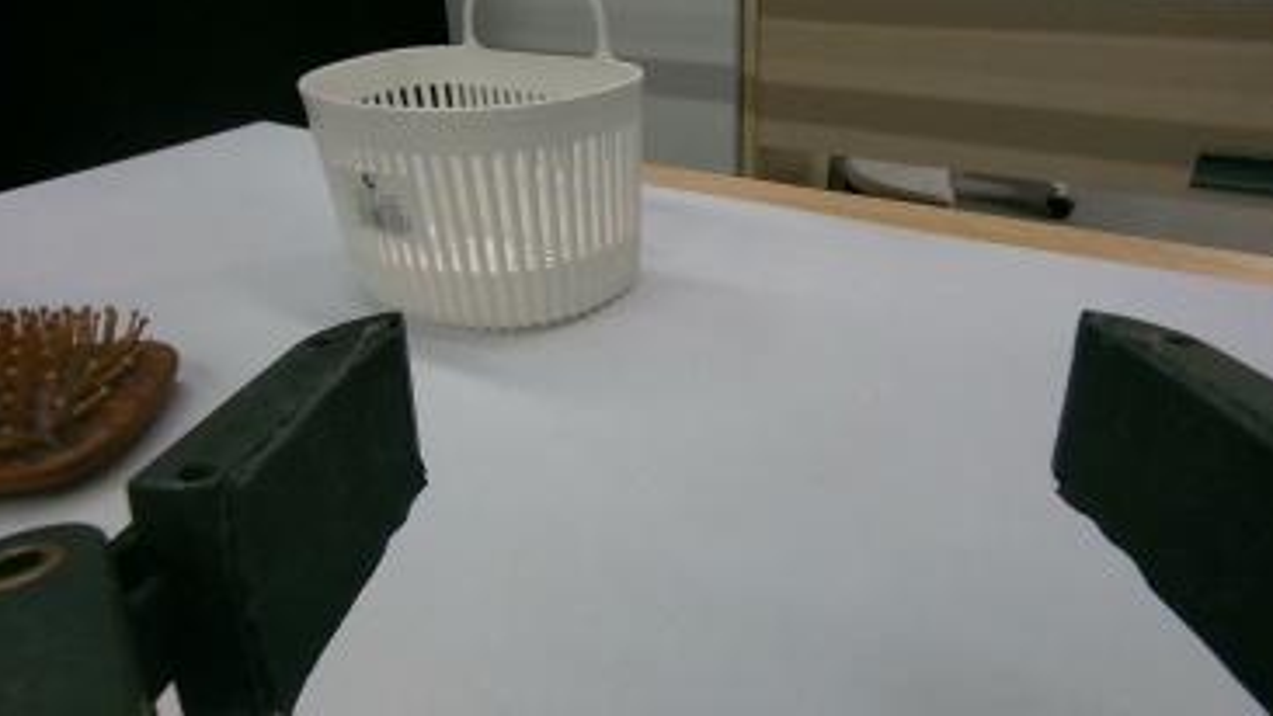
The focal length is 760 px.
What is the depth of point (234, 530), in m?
0.060
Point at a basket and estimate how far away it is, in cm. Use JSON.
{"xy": [478, 140], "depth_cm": 28.5}
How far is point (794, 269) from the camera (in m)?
0.384
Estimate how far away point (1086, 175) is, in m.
1.328
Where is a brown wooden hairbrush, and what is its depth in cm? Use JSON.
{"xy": [53, 380], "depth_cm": 25.5}
